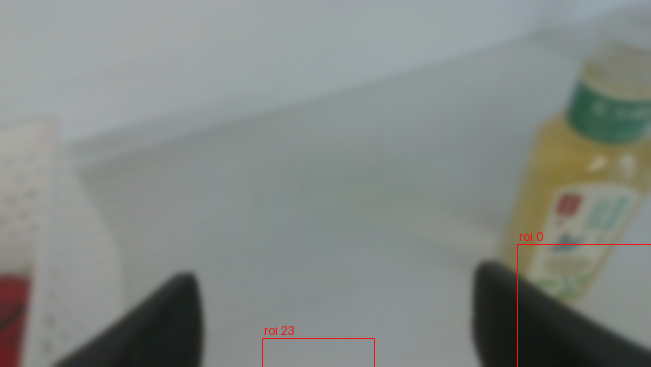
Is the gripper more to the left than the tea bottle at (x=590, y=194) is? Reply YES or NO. YES
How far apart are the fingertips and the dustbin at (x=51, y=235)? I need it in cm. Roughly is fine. 23
